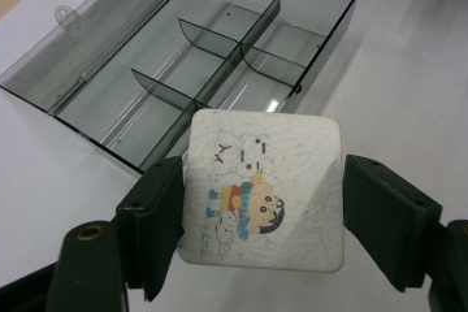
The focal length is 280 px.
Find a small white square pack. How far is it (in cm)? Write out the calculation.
Position in the image: (264, 220)
Opposite edges: (186, 185), (341, 195)
Size in the image = √((341 − 186)² + (195 − 185)²) = 155 px
Actual size ≈ 5.1 cm
Distance from the camera = focal length × actual size / size in the image = 280 × 5.1 / 155 = 9.2 cm
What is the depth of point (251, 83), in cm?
22.7
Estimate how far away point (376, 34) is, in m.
0.240
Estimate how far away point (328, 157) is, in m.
0.094
